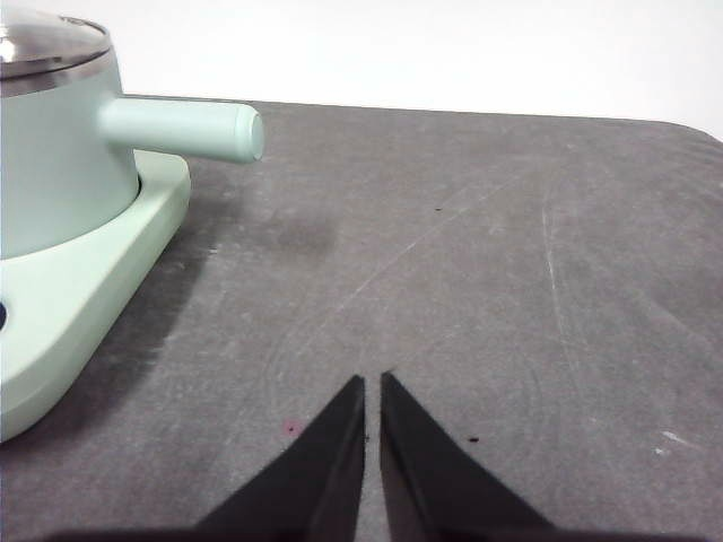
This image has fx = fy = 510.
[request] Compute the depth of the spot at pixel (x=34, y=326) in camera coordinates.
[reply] 0.22 m
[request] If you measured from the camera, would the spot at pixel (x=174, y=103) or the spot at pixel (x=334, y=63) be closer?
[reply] the spot at pixel (x=174, y=103)
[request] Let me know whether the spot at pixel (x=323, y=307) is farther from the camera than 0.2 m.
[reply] yes
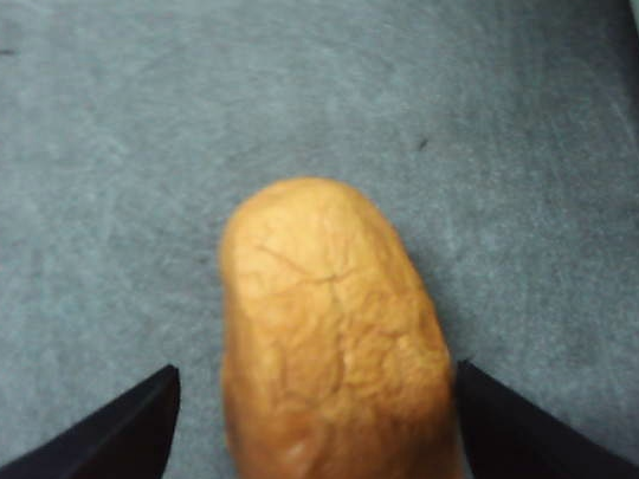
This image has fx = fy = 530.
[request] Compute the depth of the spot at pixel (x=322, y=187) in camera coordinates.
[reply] 0.13 m
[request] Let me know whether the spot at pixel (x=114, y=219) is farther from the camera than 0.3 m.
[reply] no
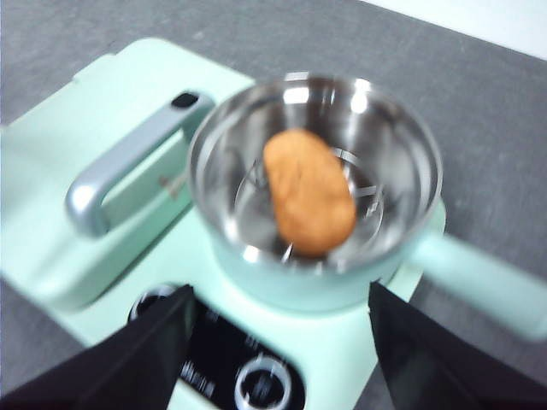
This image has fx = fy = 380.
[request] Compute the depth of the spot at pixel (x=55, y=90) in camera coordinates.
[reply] 0.49 m
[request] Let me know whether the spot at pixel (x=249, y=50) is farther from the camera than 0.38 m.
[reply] yes
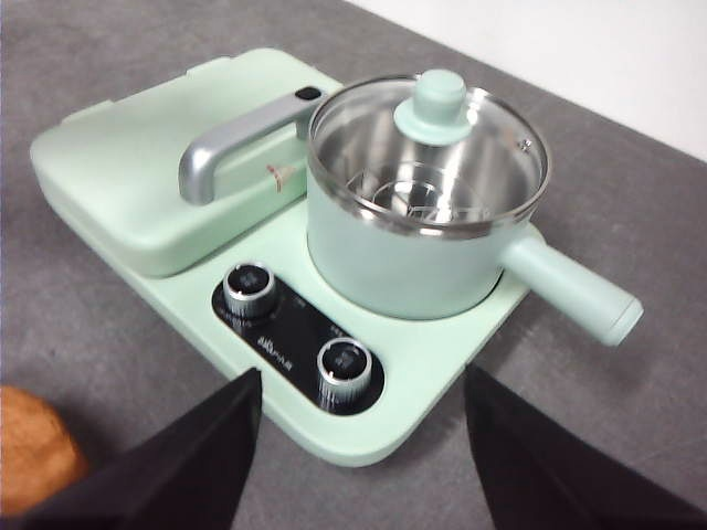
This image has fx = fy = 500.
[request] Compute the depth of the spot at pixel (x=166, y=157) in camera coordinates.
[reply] 0.38 m
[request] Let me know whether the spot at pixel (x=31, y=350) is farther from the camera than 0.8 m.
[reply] no
